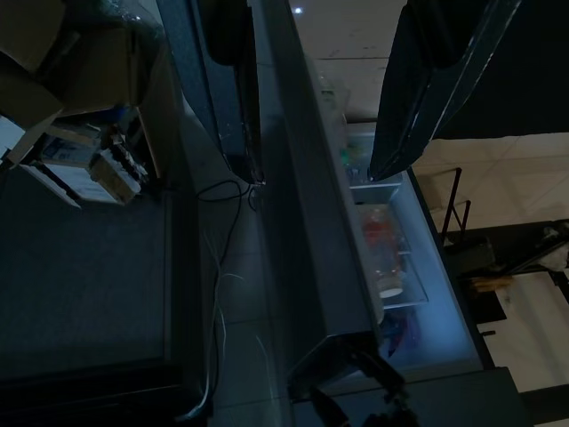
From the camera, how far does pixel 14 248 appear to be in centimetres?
87.1

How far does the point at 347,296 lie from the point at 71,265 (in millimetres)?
737

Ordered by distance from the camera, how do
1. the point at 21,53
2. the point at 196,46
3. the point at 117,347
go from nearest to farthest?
the point at 196,46
the point at 21,53
the point at 117,347

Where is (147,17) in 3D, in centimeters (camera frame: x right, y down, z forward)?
(-32.6, -50.6, 87.3)

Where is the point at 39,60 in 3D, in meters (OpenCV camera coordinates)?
(-0.412, -0.280, 0.613)

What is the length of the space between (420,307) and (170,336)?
2.597 ft

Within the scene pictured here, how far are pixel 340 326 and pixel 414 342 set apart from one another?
0.892 meters

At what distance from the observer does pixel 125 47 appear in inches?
32.45

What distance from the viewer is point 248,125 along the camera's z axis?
80mm

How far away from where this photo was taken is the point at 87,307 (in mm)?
816

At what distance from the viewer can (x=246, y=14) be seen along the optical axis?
6.8cm

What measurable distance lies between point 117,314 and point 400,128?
2.820 feet

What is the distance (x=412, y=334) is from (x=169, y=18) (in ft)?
4.113

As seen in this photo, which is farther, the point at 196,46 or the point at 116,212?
the point at 116,212

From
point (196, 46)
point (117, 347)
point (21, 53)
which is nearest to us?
point (196, 46)

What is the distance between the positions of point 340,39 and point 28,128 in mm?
807

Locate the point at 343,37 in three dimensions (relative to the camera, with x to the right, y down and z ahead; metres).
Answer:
(0.181, -0.523, 1.001)

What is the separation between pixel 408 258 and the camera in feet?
4.010

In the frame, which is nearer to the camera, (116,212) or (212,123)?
(212,123)

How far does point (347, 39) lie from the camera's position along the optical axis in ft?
3.309

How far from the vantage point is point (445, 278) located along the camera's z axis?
1057 millimetres

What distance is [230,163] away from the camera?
0.093m

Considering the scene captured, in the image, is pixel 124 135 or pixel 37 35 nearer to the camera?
pixel 37 35
